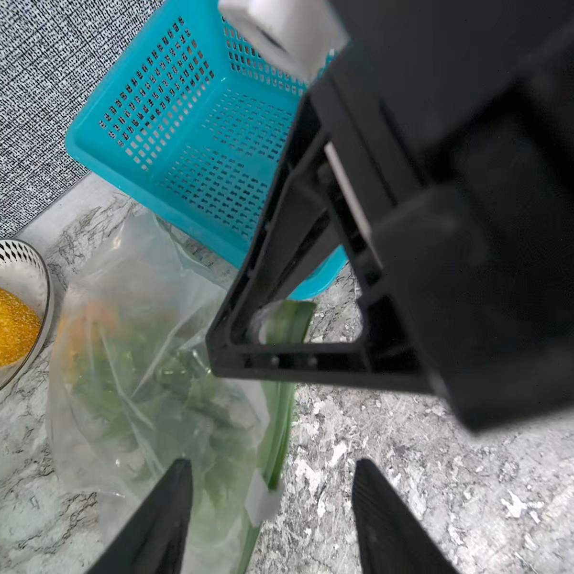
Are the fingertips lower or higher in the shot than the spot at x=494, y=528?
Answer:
In the shot, the fingertips appear higher than the spot at x=494, y=528.
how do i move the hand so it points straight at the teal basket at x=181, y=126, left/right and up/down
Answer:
11.4 centimetres left and 7.9 centimetres up.
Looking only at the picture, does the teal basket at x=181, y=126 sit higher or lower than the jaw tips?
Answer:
The teal basket at x=181, y=126 is higher in the picture.
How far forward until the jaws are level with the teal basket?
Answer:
Roughly 42.1 centimetres ahead of the tips.
